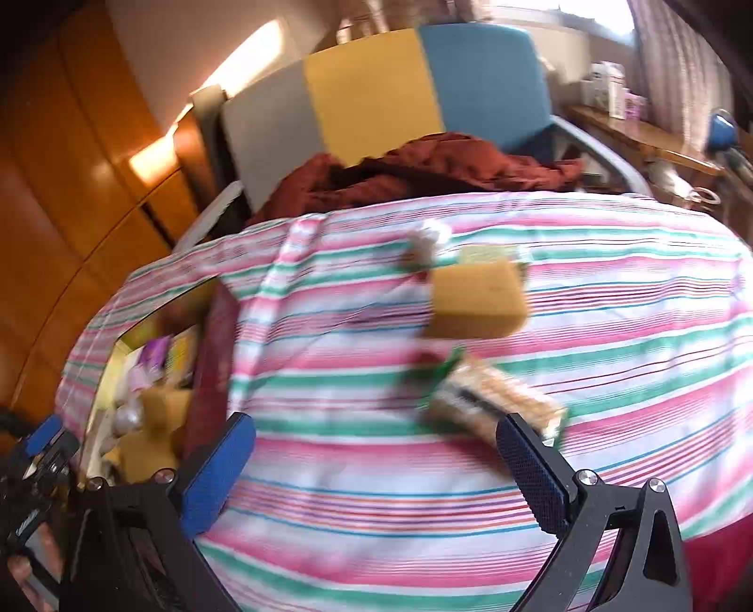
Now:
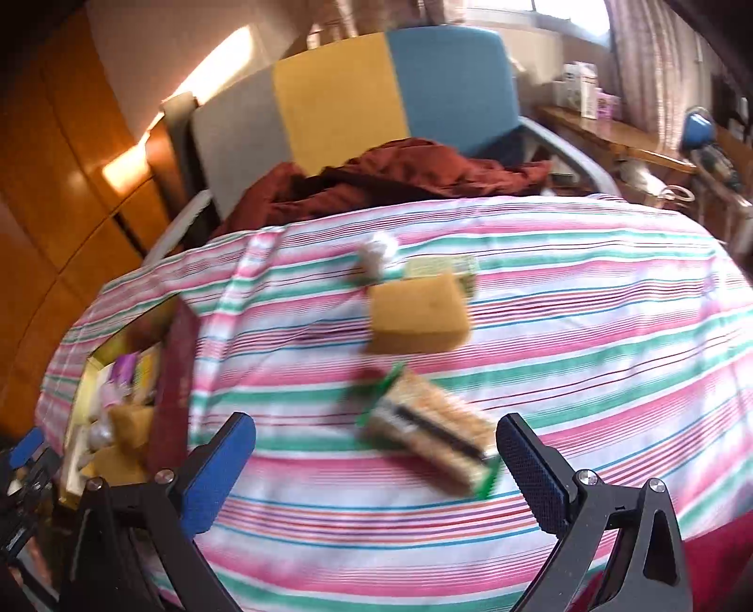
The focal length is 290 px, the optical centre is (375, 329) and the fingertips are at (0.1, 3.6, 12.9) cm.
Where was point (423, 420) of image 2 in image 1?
[487, 402]
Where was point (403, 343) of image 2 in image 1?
[461, 326]
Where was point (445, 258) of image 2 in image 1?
[495, 247]
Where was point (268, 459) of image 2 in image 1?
[318, 445]
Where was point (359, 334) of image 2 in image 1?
[415, 319]
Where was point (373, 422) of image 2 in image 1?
[434, 405]
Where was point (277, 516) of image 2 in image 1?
[326, 504]
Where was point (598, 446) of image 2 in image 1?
[642, 433]
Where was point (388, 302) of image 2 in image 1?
[447, 286]
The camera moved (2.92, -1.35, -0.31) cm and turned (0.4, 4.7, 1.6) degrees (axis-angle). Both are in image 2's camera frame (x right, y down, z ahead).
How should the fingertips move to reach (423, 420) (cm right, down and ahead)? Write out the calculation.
Match in image 1: (487, 402)
Lens distortion: too large to triangulate
Estimated depth ~ 19.3 cm
Right of the camera ~ 3.4 cm
Down from the camera ~ 6.3 cm
Offset = (right, down, depth) - fingertips = (3.4, 6.3, 19.3) - (0.1, 3.6, 12.9) = (3.3, 2.7, 6.4) cm
Between the fingers? no
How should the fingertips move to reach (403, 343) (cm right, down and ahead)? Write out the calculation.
Match in image 1: (461, 326)
Lens distortion: too large to triangulate
Estimated depth ~ 23.5 cm
Right of the camera = (x - centre x) * depth / focal length = (403 - 375) * 23.5 / 290 = 2.3 cm
Down from the camera = (y - centre y) * depth / focal length = (343 - 329) * 23.5 / 290 = 1.1 cm
Offset = (right, down, depth) - fingertips = (2.3, 1.1, 23.5) - (0.1, 3.6, 12.9) = (2.2, -2.5, 10.6) cm
Between the fingers? no
